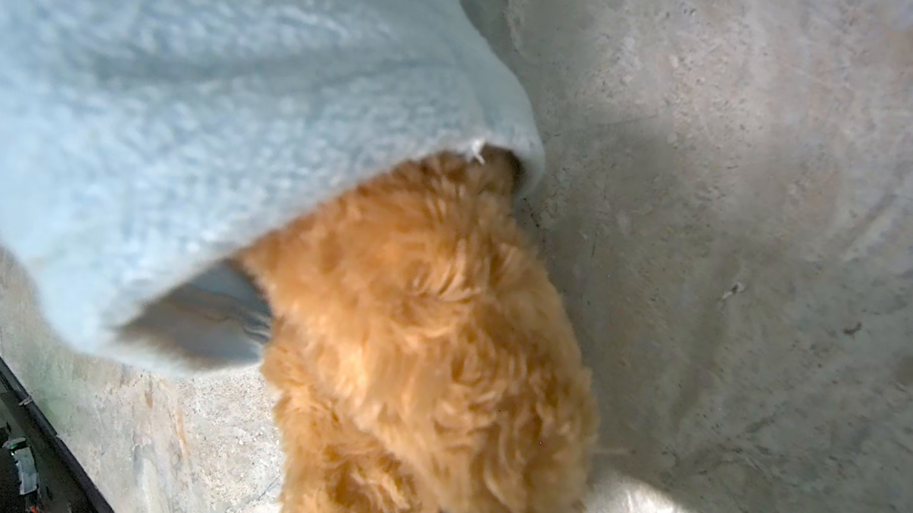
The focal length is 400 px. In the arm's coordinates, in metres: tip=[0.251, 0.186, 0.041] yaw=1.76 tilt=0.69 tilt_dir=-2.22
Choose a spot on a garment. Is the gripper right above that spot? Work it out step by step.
Garment: at (205, 52)
Spot straight below the gripper: (549, 411)
Error right in the image: about -0.012 m
Error up in the image: about 0.071 m
Image right, in the arm's axes = (cos(yaw), sin(yaw)) = (cos(1.76), sin(1.76)) = (-0.188, 0.982)
Image up, in the arm's axes = (-sin(yaw), cos(yaw)) = (-0.982, -0.188)
Move = error right * image right + error up * image up = -0.012 * (-0.188, 0.982) + 0.071 * (-0.982, -0.188) = (-0.067, -0.025) m
New position = tip + move = (0.251, 0.186) + (-0.067, -0.025) = (0.184, 0.161) m
Distance to move = sqrt((-0.067)^2 + (-0.025)^2) = 0.072 m
Lined up (within 0.02 m)? 0.072 >= 0.02, so no
